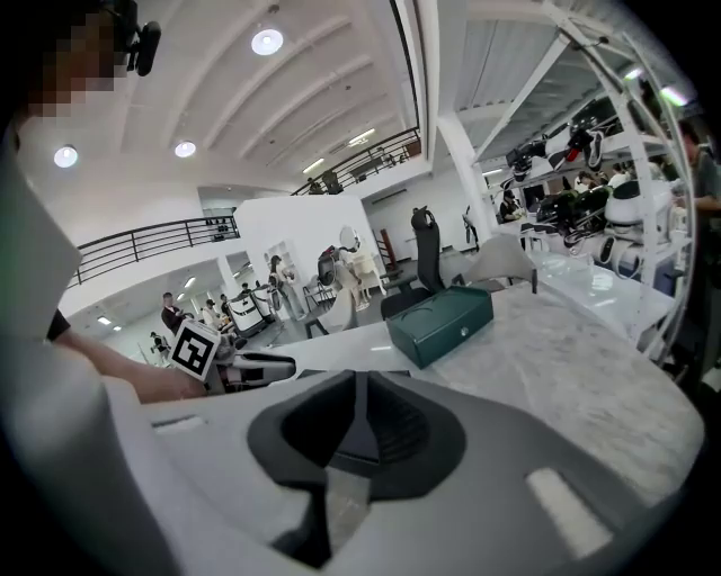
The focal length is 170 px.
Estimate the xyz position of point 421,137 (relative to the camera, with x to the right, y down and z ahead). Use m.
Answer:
(1.246, -3.047, 2.688)

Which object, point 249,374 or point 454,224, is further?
point 454,224

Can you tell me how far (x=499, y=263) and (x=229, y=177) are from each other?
7600mm

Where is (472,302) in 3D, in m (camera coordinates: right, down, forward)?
(0.270, 0.038, 0.366)

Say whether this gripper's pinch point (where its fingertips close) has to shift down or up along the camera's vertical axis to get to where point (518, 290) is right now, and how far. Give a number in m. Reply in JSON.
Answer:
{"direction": "up", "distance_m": 0.039}

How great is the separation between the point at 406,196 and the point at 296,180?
5635 mm

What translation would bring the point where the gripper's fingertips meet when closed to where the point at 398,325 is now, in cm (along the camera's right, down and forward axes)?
(9.4, 3.8, 27.7)

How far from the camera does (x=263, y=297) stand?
4528 millimetres

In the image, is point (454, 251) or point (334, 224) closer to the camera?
point (334, 224)

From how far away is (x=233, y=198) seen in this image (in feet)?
17.174

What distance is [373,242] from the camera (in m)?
3.402

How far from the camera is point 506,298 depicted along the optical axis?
0.421 metres

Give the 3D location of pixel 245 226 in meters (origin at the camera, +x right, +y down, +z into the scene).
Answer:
(-3.469, -1.799, 4.348)

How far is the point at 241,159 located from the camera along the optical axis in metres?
4.832

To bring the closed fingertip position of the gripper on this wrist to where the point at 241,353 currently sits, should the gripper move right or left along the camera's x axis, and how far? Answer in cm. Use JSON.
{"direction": "left", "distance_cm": 20.3}

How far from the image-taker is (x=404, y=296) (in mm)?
1568

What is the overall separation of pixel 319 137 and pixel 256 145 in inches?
97.40

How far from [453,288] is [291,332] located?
338.2cm

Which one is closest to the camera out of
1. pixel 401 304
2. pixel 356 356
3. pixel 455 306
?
pixel 455 306

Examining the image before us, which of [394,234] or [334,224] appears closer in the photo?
[334,224]

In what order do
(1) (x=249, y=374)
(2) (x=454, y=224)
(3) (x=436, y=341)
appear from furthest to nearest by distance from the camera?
(2) (x=454, y=224) > (3) (x=436, y=341) > (1) (x=249, y=374)

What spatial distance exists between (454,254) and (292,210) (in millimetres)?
4533

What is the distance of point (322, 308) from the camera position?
3941 millimetres

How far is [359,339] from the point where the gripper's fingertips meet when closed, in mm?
460

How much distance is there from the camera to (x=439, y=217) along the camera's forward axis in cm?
477.2

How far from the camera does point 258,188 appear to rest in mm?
5579

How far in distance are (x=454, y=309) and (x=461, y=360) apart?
118 millimetres
